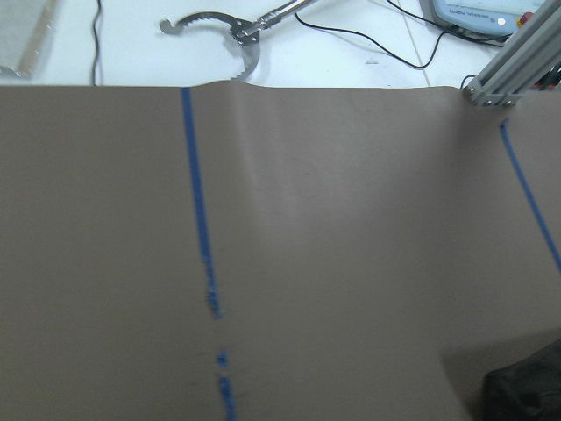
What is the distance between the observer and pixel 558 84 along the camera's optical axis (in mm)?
569

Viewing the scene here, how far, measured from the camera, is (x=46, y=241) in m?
0.401

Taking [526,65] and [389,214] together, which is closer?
[389,214]

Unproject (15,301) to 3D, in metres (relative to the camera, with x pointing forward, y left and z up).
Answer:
(0.376, 0.246, -0.082)

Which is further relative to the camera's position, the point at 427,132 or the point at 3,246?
the point at 427,132

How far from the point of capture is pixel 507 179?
496 mm

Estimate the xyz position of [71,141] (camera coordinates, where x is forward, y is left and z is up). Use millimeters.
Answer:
(446, 229, 78)

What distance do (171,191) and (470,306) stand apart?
0.338 meters

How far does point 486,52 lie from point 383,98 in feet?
1.129

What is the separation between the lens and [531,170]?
1.660ft

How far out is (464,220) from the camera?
0.466m

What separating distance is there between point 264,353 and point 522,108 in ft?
1.525

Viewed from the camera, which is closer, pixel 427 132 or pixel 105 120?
pixel 105 120

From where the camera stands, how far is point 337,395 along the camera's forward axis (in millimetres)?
378

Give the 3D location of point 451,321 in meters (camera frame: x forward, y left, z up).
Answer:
(0.417, -0.175, -0.111)

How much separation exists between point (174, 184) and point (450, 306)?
318mm

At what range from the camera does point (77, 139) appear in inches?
17.62

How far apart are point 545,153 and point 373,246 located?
27.5 cm

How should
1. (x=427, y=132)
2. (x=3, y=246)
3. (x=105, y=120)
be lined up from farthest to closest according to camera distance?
(x=427, y=132), (x=105, y=120), (x=3, y=246)

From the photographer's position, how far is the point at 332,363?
1.273ft

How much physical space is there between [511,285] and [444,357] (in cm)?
11.4

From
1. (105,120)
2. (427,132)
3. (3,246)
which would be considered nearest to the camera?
(3,246)

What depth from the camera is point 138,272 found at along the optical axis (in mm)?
400
